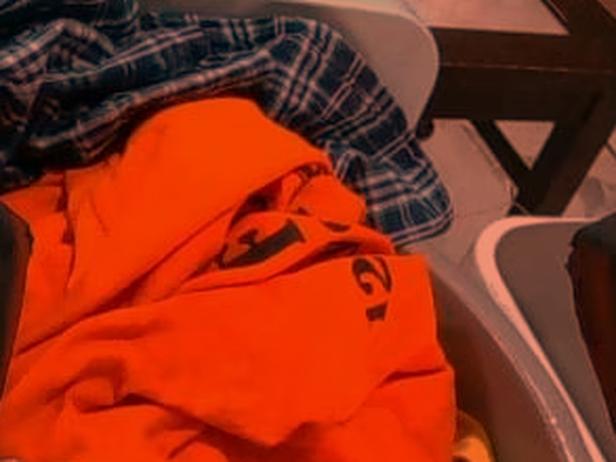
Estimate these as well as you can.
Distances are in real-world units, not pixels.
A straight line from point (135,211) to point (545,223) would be 487 millimetres long.
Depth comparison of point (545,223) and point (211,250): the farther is point (545,223).
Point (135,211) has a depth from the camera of 236 millimetres.
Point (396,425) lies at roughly 289 millimetres from the camera.
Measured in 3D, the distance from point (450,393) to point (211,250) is 127 millimetres.
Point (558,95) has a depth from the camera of 836 millimetres.
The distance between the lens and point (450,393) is 318 millimetres.
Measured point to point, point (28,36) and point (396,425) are 177 millimetres apart.
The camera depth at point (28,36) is 265 millimetres.
